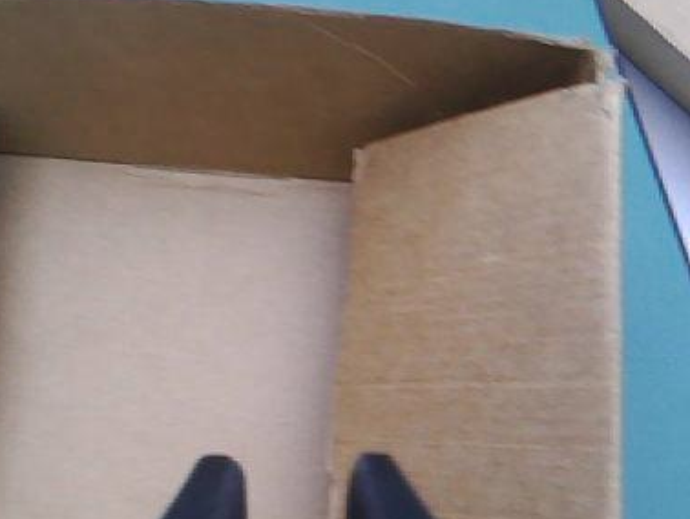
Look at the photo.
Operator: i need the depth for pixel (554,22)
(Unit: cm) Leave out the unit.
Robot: 38.9
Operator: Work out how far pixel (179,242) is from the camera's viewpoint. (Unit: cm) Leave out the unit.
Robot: 35.7
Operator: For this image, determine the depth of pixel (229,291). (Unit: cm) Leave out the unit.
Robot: 35.2
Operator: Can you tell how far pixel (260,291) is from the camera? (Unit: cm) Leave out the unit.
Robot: 35.3
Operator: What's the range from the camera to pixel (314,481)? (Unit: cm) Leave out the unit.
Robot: 33.4
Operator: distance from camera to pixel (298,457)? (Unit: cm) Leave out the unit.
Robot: 33.6
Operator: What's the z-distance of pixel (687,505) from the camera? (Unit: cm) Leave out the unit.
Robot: 34.0
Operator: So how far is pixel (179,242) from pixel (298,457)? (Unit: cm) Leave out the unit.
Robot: 9.7
